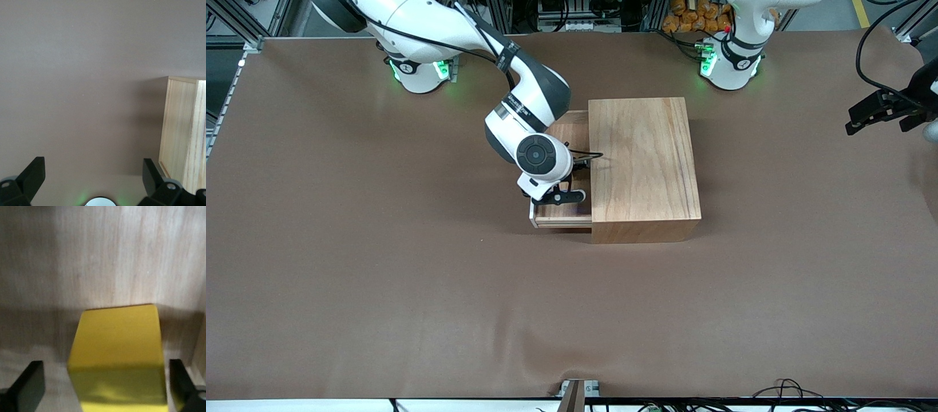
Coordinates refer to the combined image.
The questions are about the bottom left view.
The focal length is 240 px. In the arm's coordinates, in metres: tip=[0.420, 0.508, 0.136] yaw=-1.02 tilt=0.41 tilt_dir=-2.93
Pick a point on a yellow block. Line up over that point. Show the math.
Yellow block: at (117, 360)
Where the gripper would land: (106, 365)
Error right in the image ≈ 0.012 m
Error up in the image ≈ 0.033 m
Image right, in the arm's axes = (cos(yaw), sin(yaw)) = (cos(-1.02), sin(-1.02)) = (0.523, -0.852)
Image up, in the arm's axes = (-sin(yaw), cos(yaw)) = (0.852, 0.523)
Move = error right × image right + error up × image up = 0.012 × (0.523, -0.852) + 0.033 × (0.852, 0.523) = (0.034, 0.007) m
New position = tip + move = (0.420, 0.508) + (0.034, 0.007) = (0.454, 0.515) m
Distance to move = √(0.034² + 0.007²) = 0.035 m
Lined up already (within 0.02 m)? 0.035 ≥ 0.02, so no
